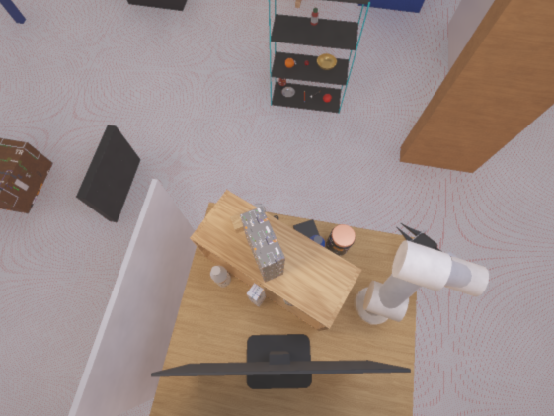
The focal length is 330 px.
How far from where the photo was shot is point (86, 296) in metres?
2.081

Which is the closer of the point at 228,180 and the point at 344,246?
the point at 344,246

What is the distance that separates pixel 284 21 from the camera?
7.108ft

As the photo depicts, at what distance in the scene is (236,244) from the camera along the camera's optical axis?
100.8 centimetres

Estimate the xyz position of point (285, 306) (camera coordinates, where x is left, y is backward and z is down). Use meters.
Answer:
(-0.032, -1.164, 0.355)

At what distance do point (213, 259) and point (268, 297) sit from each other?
0.250 m

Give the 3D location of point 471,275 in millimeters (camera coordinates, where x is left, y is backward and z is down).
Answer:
(-580, -978, 201)

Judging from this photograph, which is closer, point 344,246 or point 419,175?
point 344,246

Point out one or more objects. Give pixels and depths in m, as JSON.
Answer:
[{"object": "monitor", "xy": [279, 343], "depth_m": 1.118}, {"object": "bottle", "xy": [220, 276], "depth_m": 1.076}, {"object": "jar", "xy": [341, 239], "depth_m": 1.136}, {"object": "box", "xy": [263, 243], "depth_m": 0.797}]

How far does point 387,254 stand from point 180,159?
69.52 inches

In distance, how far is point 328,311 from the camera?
933 mm

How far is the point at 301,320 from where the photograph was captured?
1.157m

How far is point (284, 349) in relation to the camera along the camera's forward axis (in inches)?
43.73

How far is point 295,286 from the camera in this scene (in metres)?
0.961

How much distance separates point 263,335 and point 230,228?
0.404 m

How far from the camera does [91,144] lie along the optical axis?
251.9 centimetres

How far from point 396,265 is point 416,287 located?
78mm

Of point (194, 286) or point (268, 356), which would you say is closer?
point (268, 356)
